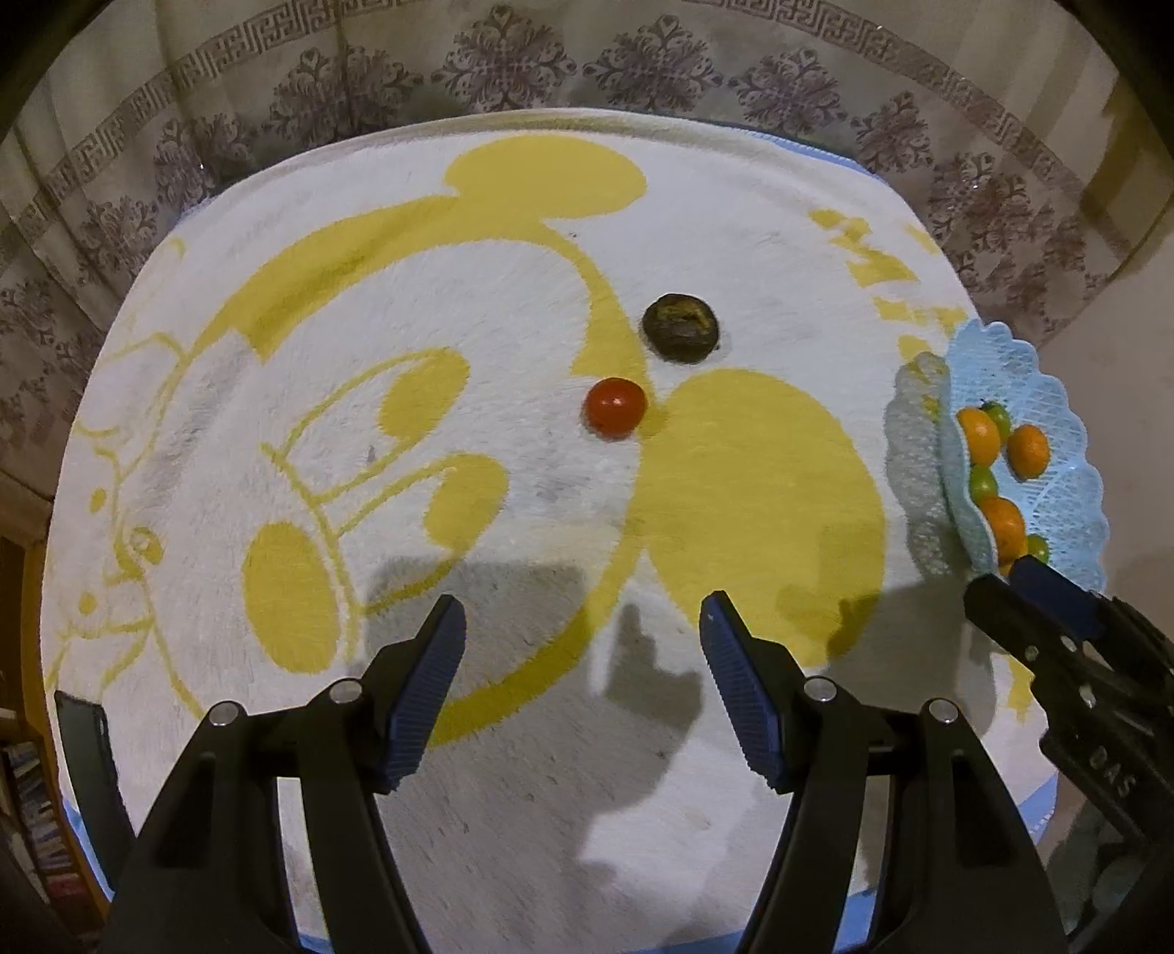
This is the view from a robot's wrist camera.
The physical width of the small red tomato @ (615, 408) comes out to 2.6 centimetres.
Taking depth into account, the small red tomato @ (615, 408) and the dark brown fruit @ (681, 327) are 6.0 centimetres apart.
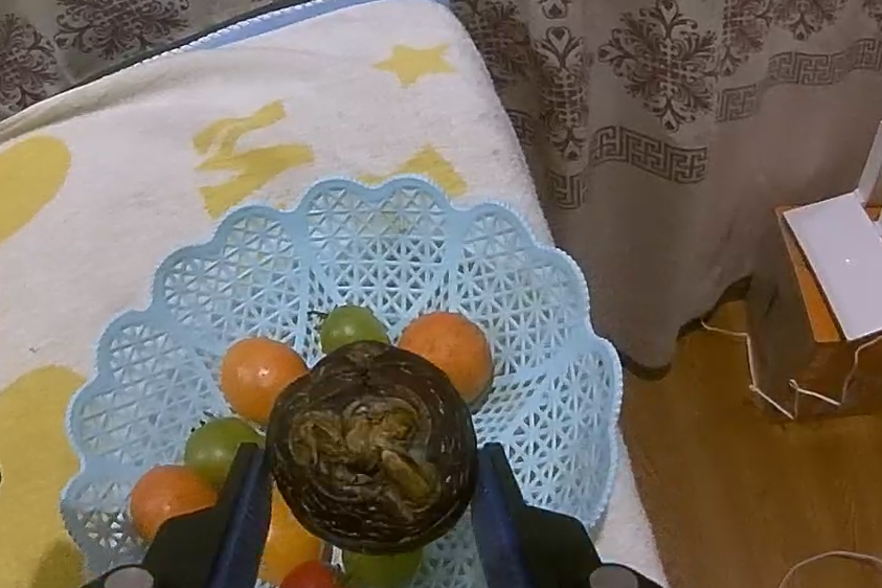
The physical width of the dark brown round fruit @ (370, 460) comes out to 3.8 centimetres.
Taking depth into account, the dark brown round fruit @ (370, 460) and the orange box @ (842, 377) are 90.1 centimetres apart.
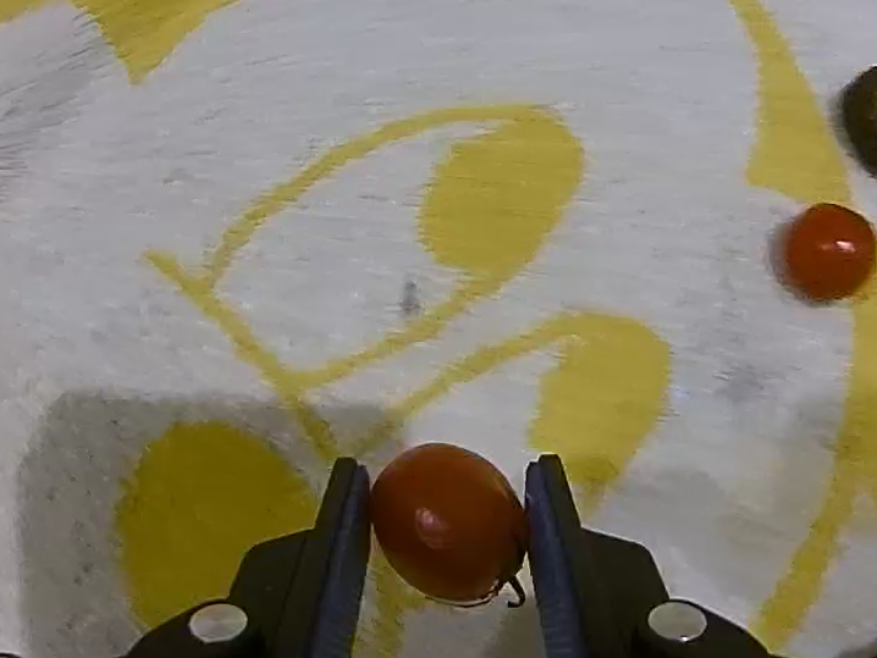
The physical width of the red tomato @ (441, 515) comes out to 2.8 centimetres.
